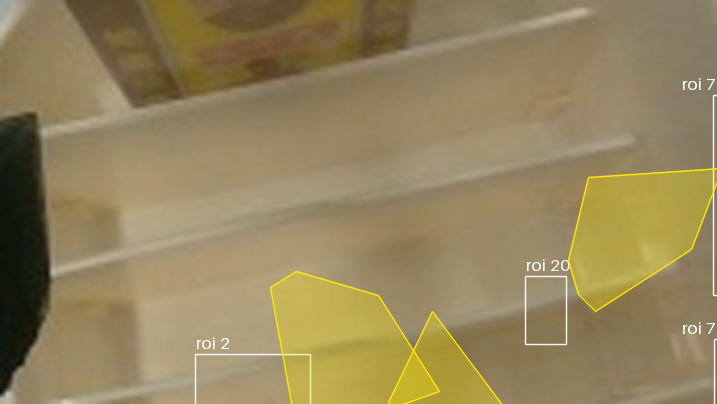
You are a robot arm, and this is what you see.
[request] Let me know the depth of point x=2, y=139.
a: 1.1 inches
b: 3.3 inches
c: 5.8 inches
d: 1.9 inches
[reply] b: 3.3 inches
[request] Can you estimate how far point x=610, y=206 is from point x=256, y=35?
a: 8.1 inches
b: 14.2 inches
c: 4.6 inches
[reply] c: 4.6 inches
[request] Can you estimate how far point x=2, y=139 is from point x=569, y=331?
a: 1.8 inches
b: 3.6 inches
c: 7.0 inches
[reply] c: 7.0 inches
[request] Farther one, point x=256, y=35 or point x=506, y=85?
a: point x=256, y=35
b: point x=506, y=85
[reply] b: point x=506, y=85
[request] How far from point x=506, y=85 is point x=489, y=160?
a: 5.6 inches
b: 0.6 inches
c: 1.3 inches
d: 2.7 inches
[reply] c: 1.3 inches
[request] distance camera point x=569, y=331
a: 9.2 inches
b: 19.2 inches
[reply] a: 9.2 inches
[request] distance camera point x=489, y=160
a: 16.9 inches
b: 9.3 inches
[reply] b: 9.3 inches
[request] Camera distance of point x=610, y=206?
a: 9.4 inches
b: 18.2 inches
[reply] a: 9.4 inches
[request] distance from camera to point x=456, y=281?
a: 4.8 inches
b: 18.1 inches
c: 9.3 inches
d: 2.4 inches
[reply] c: 9.3 inches
